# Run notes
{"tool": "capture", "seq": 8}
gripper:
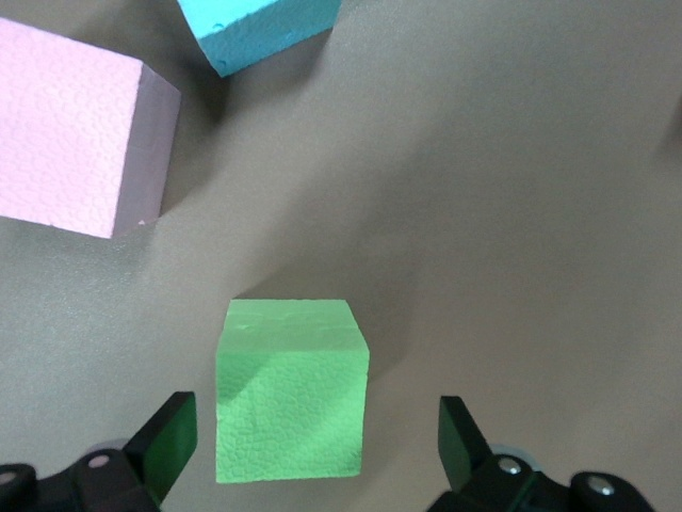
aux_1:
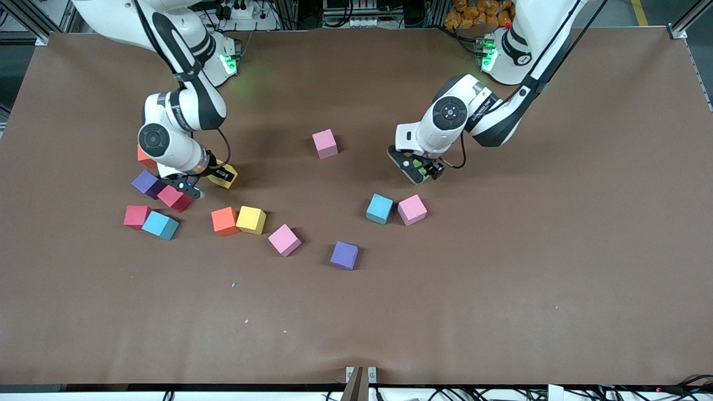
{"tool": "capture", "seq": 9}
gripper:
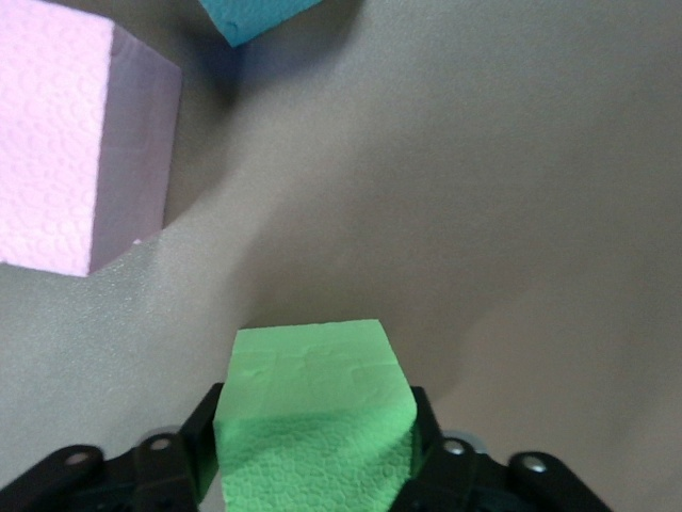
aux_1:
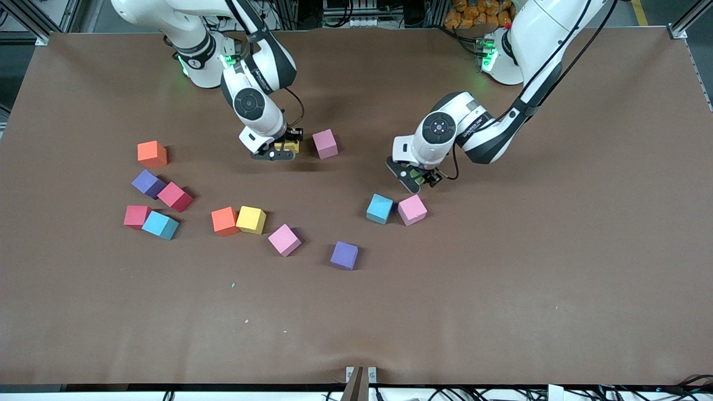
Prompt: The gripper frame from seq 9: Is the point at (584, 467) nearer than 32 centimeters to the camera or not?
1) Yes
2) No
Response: 1) Yes

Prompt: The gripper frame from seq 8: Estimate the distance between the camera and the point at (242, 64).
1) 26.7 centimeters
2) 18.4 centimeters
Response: 2) 18.4 centimeters

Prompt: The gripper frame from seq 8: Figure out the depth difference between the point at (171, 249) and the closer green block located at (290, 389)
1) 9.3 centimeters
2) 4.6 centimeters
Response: 2) 4.6 centimeters

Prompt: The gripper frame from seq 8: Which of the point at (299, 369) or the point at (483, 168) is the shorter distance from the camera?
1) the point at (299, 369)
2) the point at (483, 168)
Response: 1) the point at (299, 369)

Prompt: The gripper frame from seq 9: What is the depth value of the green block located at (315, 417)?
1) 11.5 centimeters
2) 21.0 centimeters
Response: 1) 11.5 centimeters

